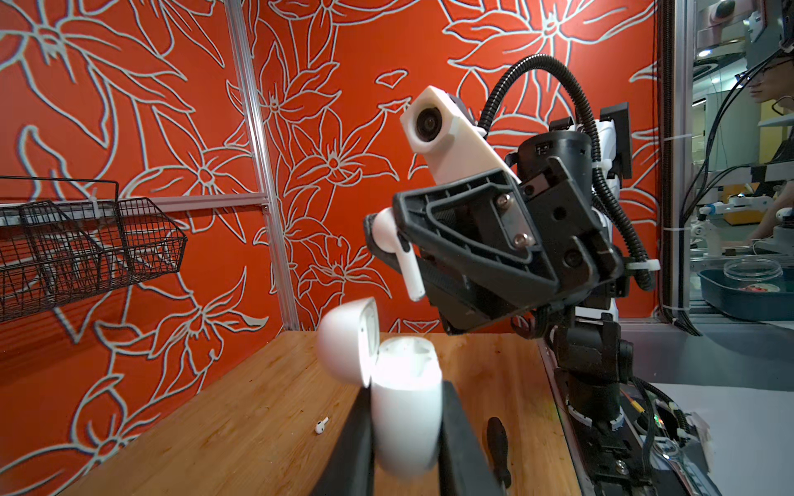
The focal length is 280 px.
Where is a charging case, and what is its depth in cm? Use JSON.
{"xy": [395, 366], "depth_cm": 8.2}
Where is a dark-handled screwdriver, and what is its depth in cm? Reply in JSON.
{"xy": [494, 432], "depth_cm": 37.7}
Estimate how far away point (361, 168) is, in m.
0.78
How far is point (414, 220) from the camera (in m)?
0.10
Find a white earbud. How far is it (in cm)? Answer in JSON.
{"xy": [384, 228], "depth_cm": 10.1}
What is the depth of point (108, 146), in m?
0.52
